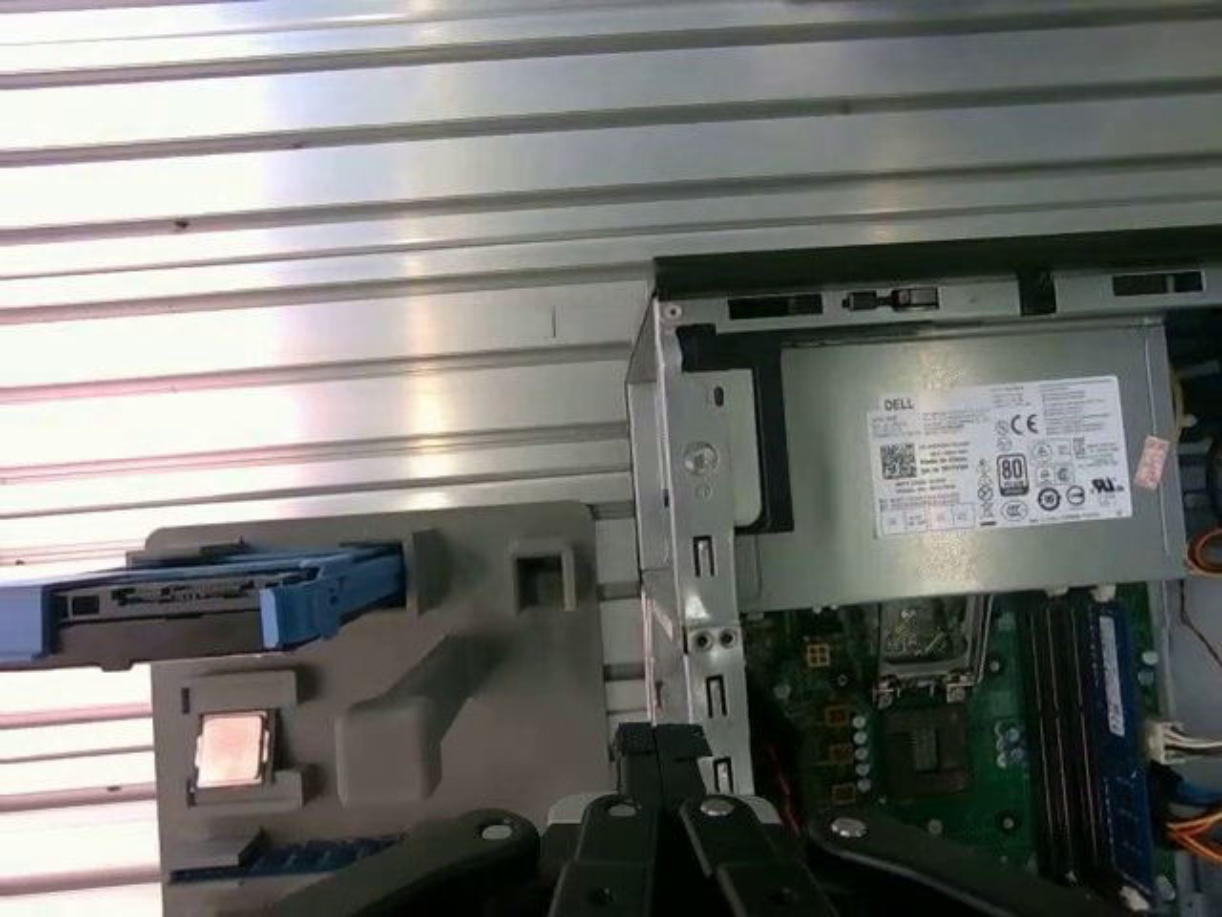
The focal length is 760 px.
Can you tell how far the disk is from the camera?
=> 220 mm.
How wide is the chip, so I know how far to open the claw?
=> 34 mm.
How far from the camera would you say the chip is?
=> 353 mm.
